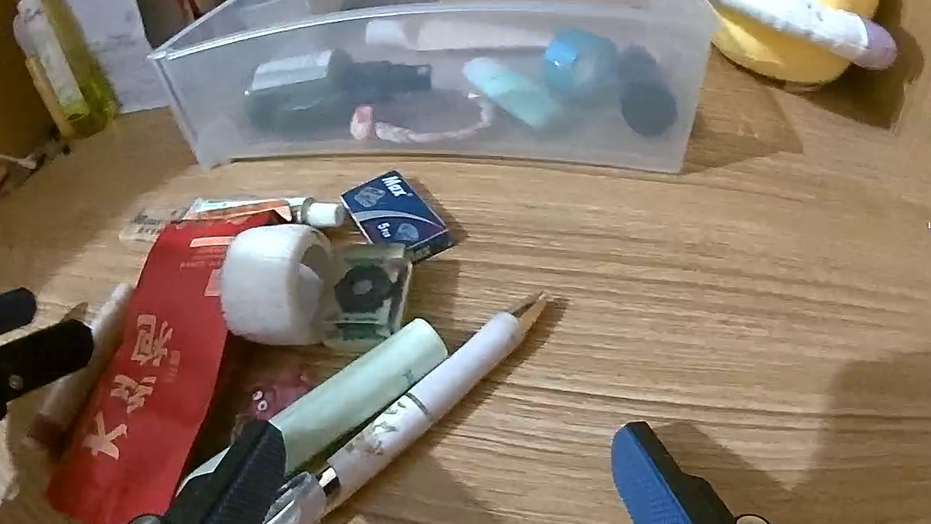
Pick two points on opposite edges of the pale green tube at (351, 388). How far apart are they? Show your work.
Physical span ≈ 1.6 cm
Edges: (339, 370), (372, 417)
Span in pixels = √((372 − 339)² + (417 − 370)²) = 57 px
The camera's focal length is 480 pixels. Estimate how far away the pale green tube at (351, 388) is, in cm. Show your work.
Depth = focal length × physical span / span in pixels = 480 × 1.6 / 57 = 13.5 cm
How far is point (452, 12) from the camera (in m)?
0.154
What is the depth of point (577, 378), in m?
0.138
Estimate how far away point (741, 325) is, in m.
0.140
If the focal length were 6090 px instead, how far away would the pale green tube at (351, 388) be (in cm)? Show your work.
Depth = focal length × physical span / span in pixels = 6090 × 1.6 / 57 = 170.9 cm
